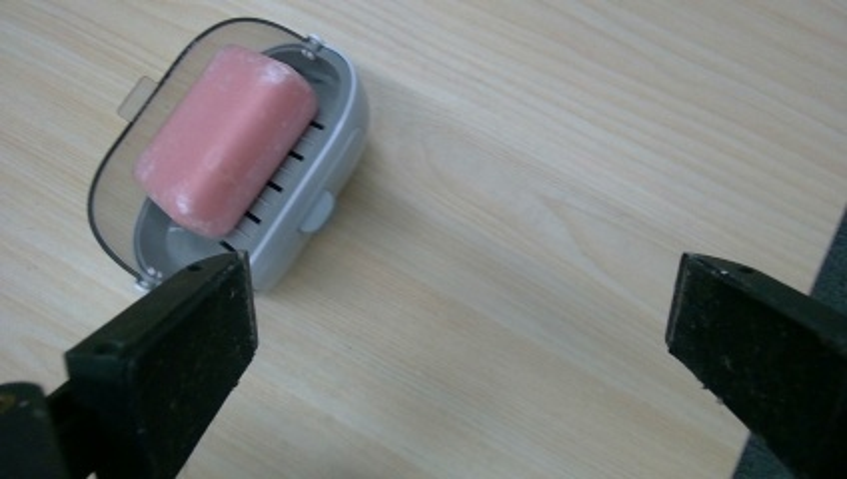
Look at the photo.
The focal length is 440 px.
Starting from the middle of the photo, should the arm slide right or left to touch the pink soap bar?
Left

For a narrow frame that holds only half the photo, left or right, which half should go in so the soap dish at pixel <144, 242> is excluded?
Right

